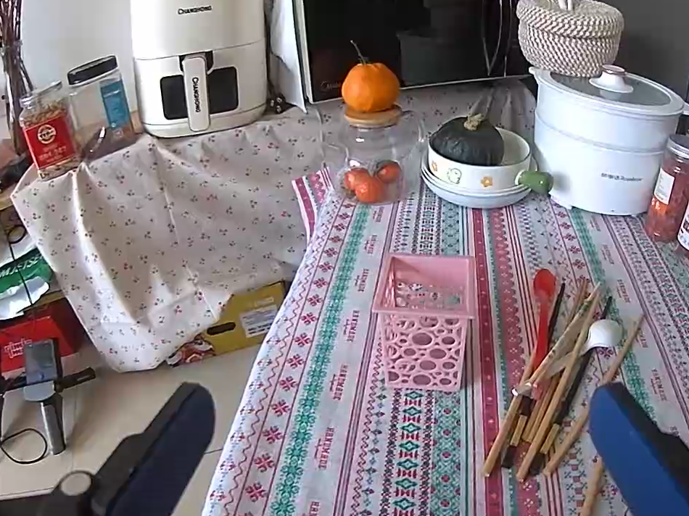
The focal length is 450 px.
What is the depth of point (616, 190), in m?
0.560
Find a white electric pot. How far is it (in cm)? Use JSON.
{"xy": [602, 131], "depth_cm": 51.7}
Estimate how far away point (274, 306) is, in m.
0.803
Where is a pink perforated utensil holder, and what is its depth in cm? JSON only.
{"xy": [417, 347], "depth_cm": 35.4}
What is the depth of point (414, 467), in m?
0.324
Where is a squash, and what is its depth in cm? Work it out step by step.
Pixel: (469, 140)
Edges: (430, 139), (502, 139)
Span in the image = 502 - 430 = 72 px
Physical span ~ 10.2 cm
Distance from the camera = focal length * physical span / span in the image = 450 * 10.2 / 72 = 63.8 cm
